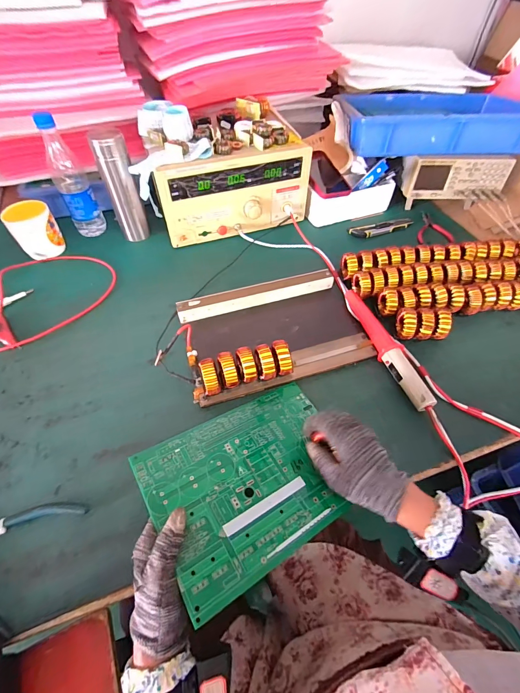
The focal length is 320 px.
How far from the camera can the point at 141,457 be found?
38.0 cm

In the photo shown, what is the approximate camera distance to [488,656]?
222mm

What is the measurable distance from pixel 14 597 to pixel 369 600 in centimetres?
42.3

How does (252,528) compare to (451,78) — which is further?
(451,78)

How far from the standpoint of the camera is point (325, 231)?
74.0 cm

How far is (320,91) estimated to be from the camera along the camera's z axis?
818 mm

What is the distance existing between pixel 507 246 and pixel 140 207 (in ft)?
2.461

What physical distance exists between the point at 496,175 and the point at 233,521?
871 millimetres

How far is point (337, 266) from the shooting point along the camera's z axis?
2.158 ft

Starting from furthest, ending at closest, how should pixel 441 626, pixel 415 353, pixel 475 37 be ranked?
pixel 475 37 → pixel 415 353 → pixel 441 626

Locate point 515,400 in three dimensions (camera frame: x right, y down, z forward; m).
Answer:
(0.384, 0.081, 0.478)

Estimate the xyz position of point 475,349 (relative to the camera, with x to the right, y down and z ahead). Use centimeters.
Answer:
(35.8, 0.5, 52.9)

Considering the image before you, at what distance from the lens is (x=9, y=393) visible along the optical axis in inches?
18.85

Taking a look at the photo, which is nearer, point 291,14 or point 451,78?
point 291,14

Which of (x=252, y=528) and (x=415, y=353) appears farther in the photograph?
(x=415, y=353)

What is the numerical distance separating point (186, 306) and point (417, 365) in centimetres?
39.5

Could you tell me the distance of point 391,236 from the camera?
72.6 centimetres

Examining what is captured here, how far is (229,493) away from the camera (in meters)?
0.370

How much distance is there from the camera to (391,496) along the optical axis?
336 millimetres

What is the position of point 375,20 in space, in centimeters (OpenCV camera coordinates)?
(45.6, -129.1, 126.0)

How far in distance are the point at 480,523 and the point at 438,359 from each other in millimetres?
270

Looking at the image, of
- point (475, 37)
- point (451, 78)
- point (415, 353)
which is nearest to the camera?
point (415, 353)

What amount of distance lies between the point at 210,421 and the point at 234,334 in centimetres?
17.2
